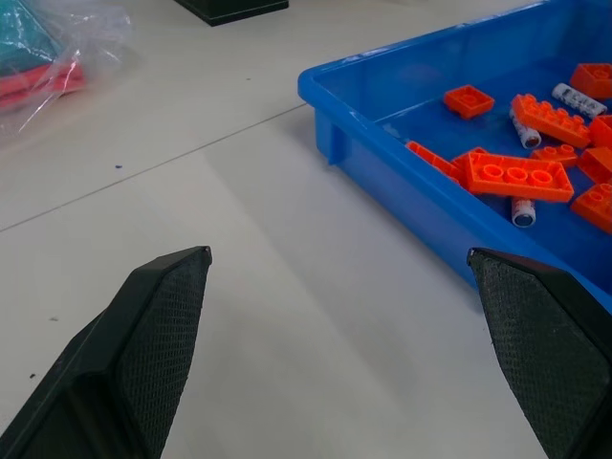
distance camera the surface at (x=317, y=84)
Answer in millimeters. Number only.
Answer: 248
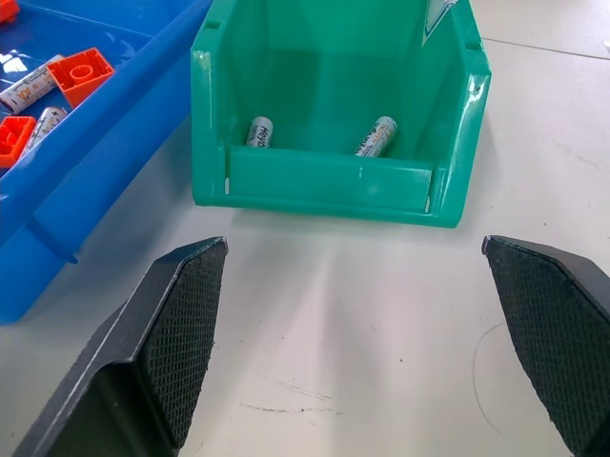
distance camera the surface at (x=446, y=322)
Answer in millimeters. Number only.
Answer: 167
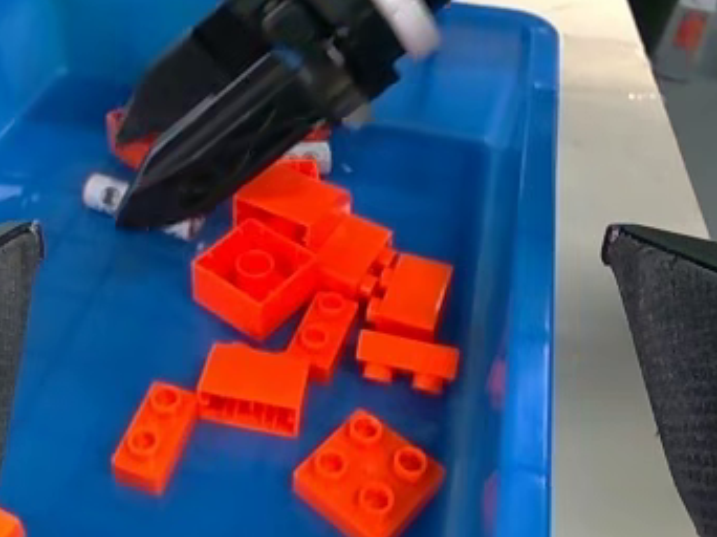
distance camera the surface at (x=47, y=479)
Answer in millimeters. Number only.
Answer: 226
